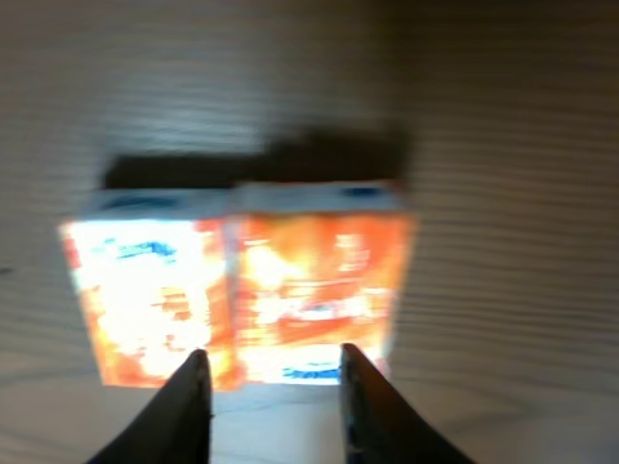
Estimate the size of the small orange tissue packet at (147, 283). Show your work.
Actual span: about 7.2 cm
Edges: (143, 190), (153, 386)
Span in pixels = sqrt((153 - 143)^2 + (386 - 190)^2) = 196 px
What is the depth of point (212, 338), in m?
0.14
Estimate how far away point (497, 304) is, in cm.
16.2
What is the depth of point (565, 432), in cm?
19.3
